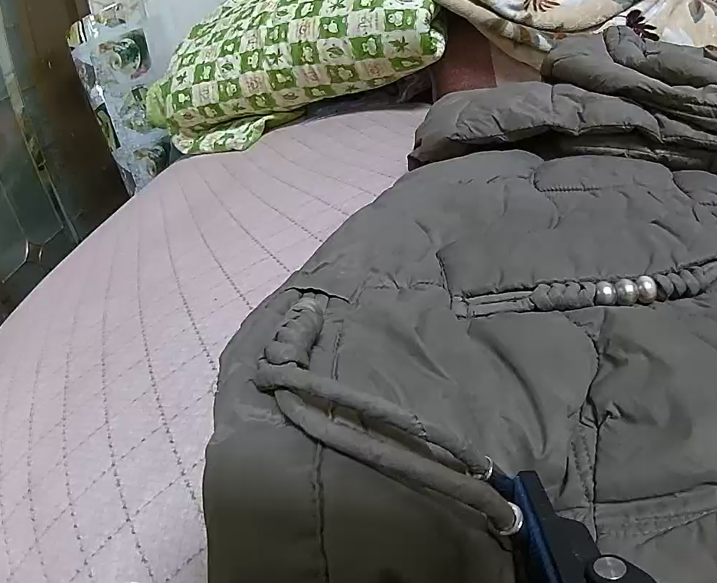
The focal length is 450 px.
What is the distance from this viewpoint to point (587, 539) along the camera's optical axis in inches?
2.72

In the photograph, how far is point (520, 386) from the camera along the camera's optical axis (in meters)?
0.127

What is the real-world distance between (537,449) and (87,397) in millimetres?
246

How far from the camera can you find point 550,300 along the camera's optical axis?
0.156m

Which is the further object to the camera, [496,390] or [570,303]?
[570,303]

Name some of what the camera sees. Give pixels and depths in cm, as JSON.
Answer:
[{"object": "large grey-brown padded jacket", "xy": [691, 391], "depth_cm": 10.2}, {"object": "pink quilted bed", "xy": [98, 348], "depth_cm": 27.4}, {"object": "green checked pillow", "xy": [300, 58], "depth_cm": 60.3}]

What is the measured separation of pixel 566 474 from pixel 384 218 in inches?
6.21

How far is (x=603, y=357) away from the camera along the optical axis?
0.129 meters

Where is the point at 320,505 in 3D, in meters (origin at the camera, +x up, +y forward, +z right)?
(-0.038, 0.074, -0.008)

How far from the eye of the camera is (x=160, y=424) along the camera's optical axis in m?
0.188

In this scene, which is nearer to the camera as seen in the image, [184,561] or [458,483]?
[458,483]

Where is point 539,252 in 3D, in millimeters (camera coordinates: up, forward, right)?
(18, 180, 76)

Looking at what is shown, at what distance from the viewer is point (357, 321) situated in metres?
0.154

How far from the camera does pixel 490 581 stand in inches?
2.65

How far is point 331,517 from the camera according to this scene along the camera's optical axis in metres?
0.073

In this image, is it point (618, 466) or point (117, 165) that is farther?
point (117, 165)

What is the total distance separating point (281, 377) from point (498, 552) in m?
0.062

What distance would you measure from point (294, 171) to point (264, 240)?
0.197 meters
